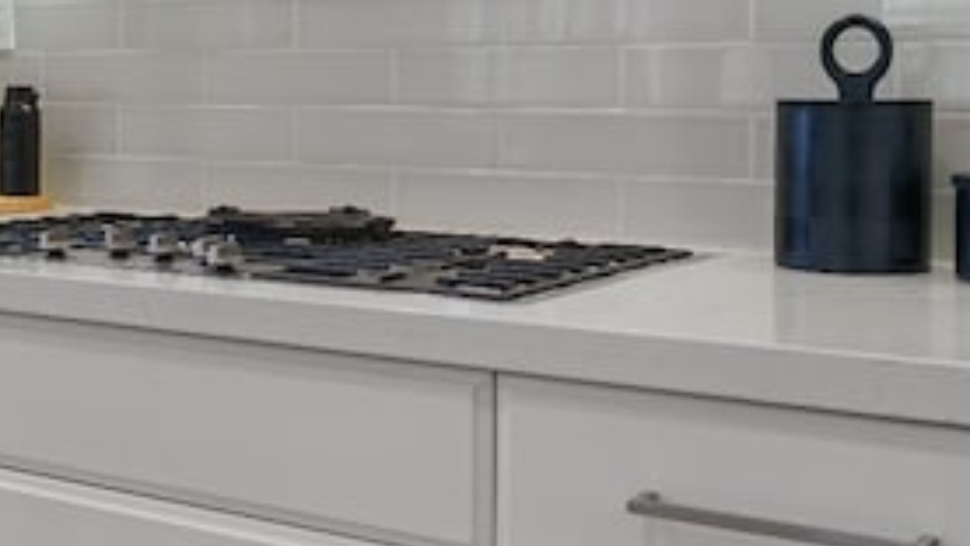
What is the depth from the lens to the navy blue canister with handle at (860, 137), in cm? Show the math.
Edge pixels: (853, 13), (853, 274)
True size parallel to the image plane ≈ 27.2 cm
Apparent size = 274 − 13 = 261 px
Focal length ≈ 1580 px
Distance from the camera = focal length × true size / apparent size = 1580 × 27.2 / 261 = 164.7 cm
